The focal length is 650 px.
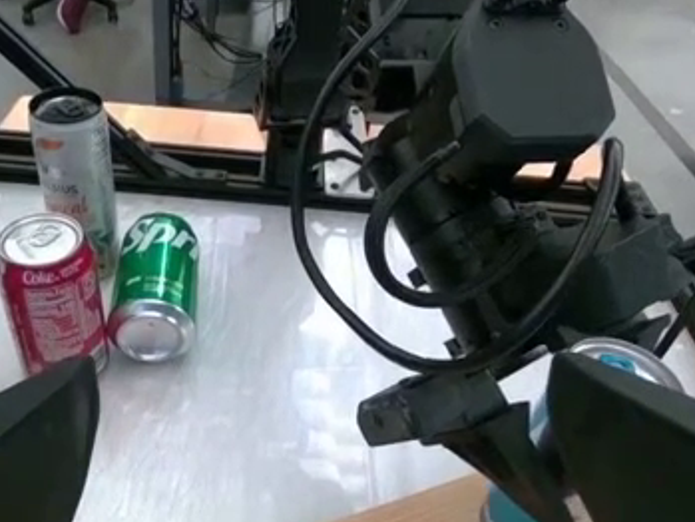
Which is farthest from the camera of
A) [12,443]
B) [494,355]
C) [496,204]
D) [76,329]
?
[76,329]

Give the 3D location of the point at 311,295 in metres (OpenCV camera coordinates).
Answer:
(-0.034, 0.031, 0.578)

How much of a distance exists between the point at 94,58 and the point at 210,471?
2.69m

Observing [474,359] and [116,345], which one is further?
[116,345]

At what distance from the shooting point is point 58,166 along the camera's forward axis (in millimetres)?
480

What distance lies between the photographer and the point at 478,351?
0.936 ft

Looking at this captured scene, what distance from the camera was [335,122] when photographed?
65.8 centimetres

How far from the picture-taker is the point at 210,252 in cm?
60.4

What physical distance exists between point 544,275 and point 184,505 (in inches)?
10.50

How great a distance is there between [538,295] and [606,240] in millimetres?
37

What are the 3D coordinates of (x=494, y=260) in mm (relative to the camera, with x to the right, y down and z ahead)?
(64, 0, 297)

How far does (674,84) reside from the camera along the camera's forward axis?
136.32 inches

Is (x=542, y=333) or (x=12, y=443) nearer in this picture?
(x=12, y=443)

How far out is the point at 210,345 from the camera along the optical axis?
20.14 inches

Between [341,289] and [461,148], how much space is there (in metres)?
0.34

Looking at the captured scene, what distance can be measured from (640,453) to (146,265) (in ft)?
1.46

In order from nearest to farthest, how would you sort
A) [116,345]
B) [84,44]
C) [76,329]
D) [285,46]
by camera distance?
[76,329] → [116,345] → [285,46] → [84,44]

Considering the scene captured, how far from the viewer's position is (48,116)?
47.6 centimetres

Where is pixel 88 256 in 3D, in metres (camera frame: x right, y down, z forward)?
(-0.174, -0.004, 0.415)

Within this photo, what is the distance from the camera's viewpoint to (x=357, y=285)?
597 millimetres

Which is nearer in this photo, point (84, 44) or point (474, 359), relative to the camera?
point (474, 359)

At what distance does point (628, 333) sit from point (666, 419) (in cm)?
26.2

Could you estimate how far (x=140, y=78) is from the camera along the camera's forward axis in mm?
2597
